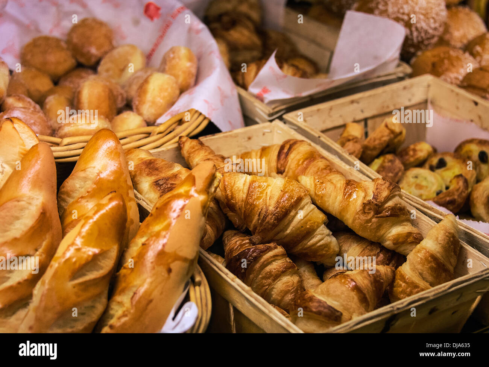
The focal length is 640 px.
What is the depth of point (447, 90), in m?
0.82
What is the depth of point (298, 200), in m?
0.55
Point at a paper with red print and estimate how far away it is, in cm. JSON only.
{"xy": [347, 55], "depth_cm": 85.6}
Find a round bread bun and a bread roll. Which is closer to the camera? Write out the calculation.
Round bread bun: at (444, 64), depth ~ 87.3 cm
Bread roll: at (160, 256), depth ~ 47.8 cm
Compare the depths: 47.8 < 87.3
Answer: bread roll
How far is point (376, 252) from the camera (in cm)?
57.4
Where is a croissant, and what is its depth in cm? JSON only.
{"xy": [343, 193], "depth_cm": 56.9}
